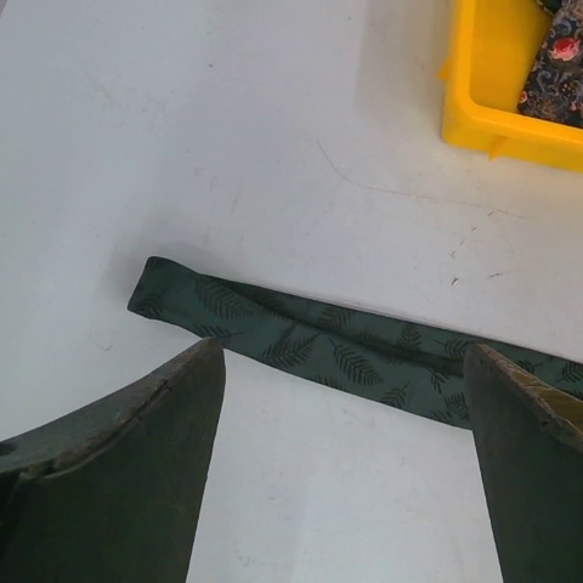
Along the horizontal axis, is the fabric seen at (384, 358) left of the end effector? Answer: No
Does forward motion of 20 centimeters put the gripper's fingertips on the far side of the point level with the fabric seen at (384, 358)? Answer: Yes
